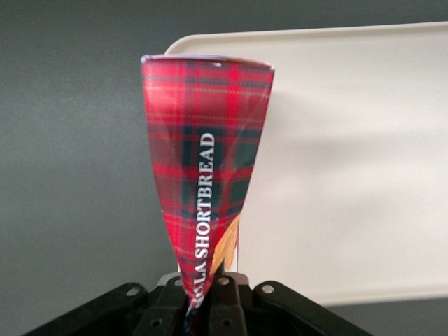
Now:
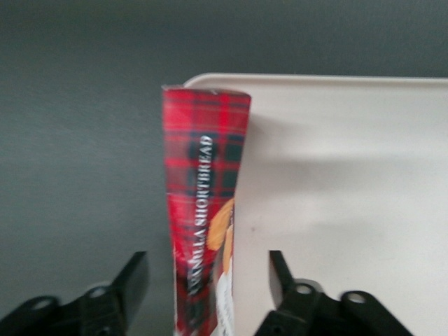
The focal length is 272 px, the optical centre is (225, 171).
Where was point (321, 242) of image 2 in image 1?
[306, 188]
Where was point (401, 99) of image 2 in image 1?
[378, 47]
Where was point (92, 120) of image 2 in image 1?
[87, 87]
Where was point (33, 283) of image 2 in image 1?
[51, 236]
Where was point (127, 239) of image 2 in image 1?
[128, 194]
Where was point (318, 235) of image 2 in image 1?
[303, 182]
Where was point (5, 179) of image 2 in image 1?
[16, 146]
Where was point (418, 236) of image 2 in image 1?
[399, 178]
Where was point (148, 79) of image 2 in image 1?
[134, 44]
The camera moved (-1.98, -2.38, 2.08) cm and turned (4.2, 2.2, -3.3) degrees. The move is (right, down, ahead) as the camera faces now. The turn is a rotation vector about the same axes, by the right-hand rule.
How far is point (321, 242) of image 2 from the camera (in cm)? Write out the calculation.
In image 1: (306, 188)
Lens distortion: small
Without the rotation = (306, 188) rotated by (-4.2, -2.2, 3.3) degrees = (294, 212)
Parallax in y = 212 - 242 = -30 px
Pixels from centre = 212 - 171 = 41 px
Depth = (focal length * move down - pixels from centre * move ahead) / parallax = (272 * (-2.38) - 41 * 2.08) / (-30) = (-647.36 - 85.28) / (-30) = -732.64 / (-30) = 24.4 cm
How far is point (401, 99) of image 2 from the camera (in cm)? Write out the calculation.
In image 1: (378, 47)
Lens distortion: small
Without the rotation = (378, 47) rotated by (-4.2, -2.2, 3.3) degrees = (366, 81)
Parallax in x = 366 - 401 = -35 px
Pixels from centre = 366 - 225 = 141 px
Depth = (focal length * move right - pixels from centre * move ahead) / parallax = (272 * (-1.98) - 141 * 2.08) / (-35) = (-538.56 - 293.28) / (-35) = -831.84 / (-35) = 23.8 cm
